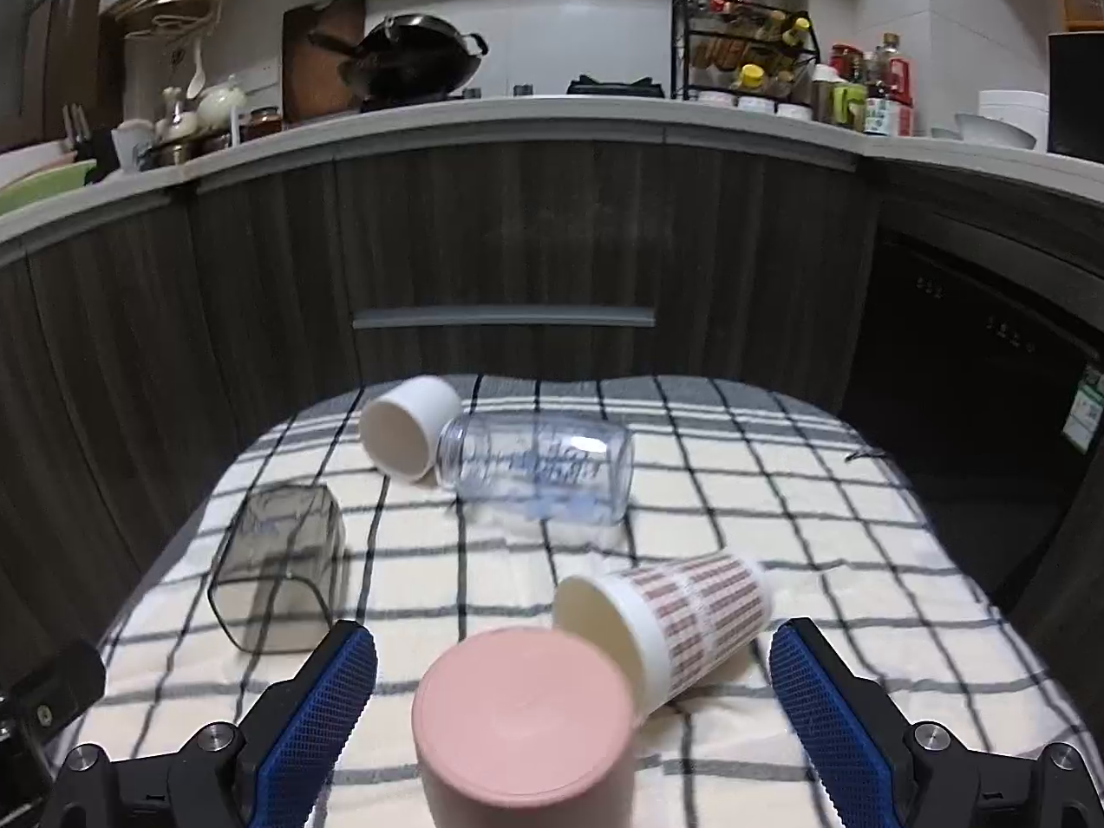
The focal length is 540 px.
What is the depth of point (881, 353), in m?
0.830
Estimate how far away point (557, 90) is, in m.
1.149
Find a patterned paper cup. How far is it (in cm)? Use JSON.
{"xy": [668, 624], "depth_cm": 21.1}
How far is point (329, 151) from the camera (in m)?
0.780
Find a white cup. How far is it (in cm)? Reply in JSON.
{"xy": [402, 425], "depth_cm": 37.7}
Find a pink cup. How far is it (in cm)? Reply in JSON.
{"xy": [519, 718], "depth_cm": 12.5}
